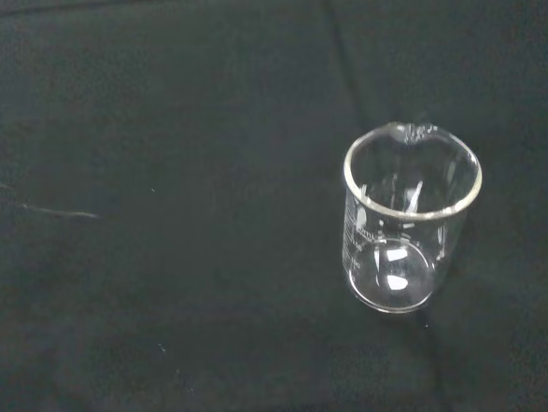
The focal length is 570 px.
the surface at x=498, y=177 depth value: 410 millimeters
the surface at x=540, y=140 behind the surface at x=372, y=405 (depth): 109 millimeters
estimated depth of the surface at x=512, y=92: 459 millimeters
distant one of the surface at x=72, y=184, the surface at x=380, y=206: The surface at x=72, y=184
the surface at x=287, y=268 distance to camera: 374 millimeters
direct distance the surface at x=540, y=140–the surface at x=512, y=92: 53 millimeters
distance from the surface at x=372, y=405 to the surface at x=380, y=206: 115 millimeters
